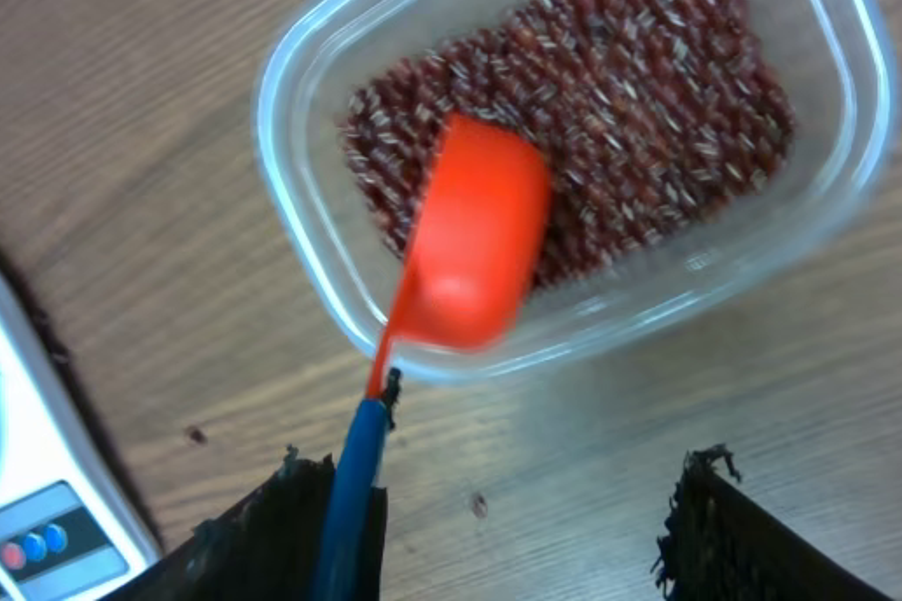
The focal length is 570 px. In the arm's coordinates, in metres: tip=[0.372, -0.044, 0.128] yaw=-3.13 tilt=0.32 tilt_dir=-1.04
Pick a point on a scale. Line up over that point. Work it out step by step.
Scale: at (55, 542)
Spot straight below the gripper: (564, 331)
Gap right in the picture ≈ -0.240 m
Gap up in the picture ≈ -0.115 m
Picture right, in the arm's axes = (cos(yaw), sin(yaw)) = (cos(-3.13), sin(-3.13)) = (-1.000, -0.012)
Picture up, in the arm's axes = (-sin(yaw), cos(yaw)) = (0.012, -1.000)
Move = gap right × picture right + gap up × picture up = -0.240 × (-1.000, -0.012) + (-0.115) × (0.012, -1.000) = (0.239, 0.118) m
Target = tip + move = (0.372, -0.044) + (0.239, 0.118) = (0.611, 0.074) m
Distance to move = √(0.239² + 0.118²) = 0.267 m
Already lined up (within 0.02 m)? 0.267 ≥ 0.02, so no
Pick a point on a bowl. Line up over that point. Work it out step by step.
Bowl: at (381, 14)
Spot straight below the gripper: (564, 331)
Gap right in the picture ≈ -0.049 m
Gap up in the picture ≈ 0.100 m
Picture right, in the arm's axes = (cos(yaw), sin(yaw)) = (cos(-3.13), sin(-3.13)) = (-1.000, -0.012)
Picture up, in the arm's axes = (-sin(yaw), cos(yaw)) = (0.012, -1.000)
Move = gap right × picture right + gap up × picture up = -0.049 × (-1.000, -0.012) + 0.100 × (0.012, -1.000) = (0.050, -0.099) m
Target = tip + move = (0.372, -0.044) + (0.050, -0.099) = (0.422, -0.143) m
Distance to move = √(0.050² + (-0.099)²) = 0.111 m
Already lined up (within 0.02 m)? 0.111 ≥ 0.02, so no
